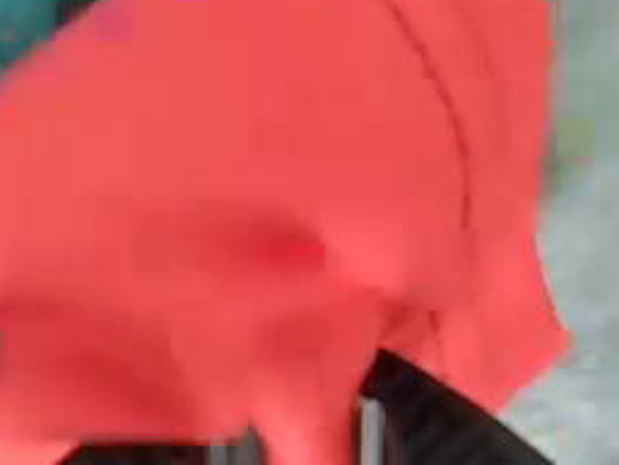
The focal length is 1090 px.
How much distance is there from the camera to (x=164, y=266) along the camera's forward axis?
12.5cm

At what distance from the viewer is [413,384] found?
12.6 cm

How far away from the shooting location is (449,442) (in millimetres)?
114

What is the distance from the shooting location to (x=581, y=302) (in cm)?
18.2

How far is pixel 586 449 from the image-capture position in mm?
201

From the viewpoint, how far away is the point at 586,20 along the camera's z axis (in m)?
0.16

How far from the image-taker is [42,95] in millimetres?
124
